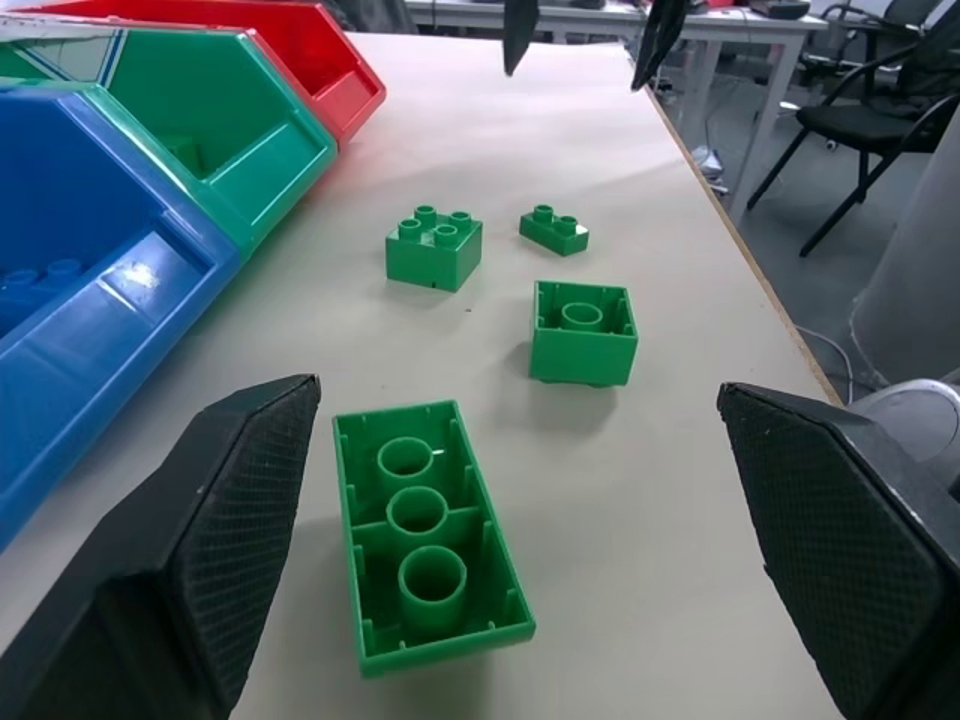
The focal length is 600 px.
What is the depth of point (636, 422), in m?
0.182
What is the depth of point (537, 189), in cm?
32.3
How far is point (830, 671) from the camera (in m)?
0.070
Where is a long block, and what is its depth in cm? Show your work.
Location: (429, 546)
Edge pixels: (346, 547), (498, 524)
Apparent span = sqrt((498 - 346)**2 + (547 - 524)**2) = 154 px
Actual span ~ 2.8 cm
Depth = focal length * actual span / apparent span = 600 * 2.8 / 154 = 10.9 cm
